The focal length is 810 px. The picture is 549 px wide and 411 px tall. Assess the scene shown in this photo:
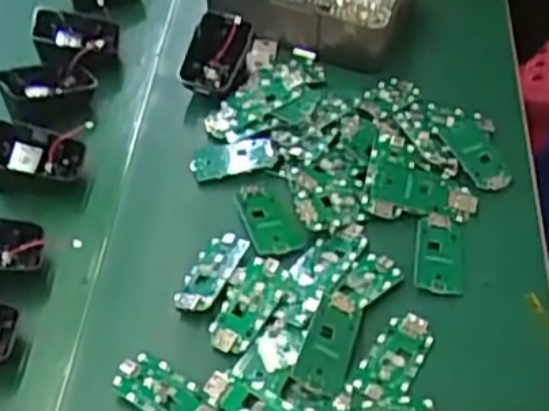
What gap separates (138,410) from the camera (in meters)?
0.459

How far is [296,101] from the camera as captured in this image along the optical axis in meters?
0.611

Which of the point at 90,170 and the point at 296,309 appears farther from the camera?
the point at 90,170

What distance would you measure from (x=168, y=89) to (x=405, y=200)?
0.223m

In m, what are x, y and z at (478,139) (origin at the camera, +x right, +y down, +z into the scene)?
(0.152, -0.049, 0.606)

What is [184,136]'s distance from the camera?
628 mm

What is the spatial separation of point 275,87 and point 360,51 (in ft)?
0.295

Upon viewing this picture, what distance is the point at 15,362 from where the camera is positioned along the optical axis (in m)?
0.501

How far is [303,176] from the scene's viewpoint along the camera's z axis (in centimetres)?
55.5

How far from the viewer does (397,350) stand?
0.487 meters

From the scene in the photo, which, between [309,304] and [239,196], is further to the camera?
[239,196]

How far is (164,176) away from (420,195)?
0.188 metres

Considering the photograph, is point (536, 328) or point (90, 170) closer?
point (536, 328)

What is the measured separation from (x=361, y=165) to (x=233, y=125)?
10.1cm

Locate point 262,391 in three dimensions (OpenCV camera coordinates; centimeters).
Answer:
(-0.7, 10.7, 46.1)

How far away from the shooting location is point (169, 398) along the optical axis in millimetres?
464

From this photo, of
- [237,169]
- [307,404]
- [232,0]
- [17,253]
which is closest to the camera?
[307,404]

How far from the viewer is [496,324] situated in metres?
0.510

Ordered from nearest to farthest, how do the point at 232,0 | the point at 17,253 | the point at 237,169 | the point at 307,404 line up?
the point at 307,404 < the point at 17,253 < the point at 237,169 < the point at 232,0

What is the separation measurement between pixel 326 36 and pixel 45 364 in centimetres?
33.6

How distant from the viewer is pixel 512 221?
56.2cm

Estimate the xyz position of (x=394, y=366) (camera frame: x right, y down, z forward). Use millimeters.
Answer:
(72, 97, 480)

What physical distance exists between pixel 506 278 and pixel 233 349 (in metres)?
0.186
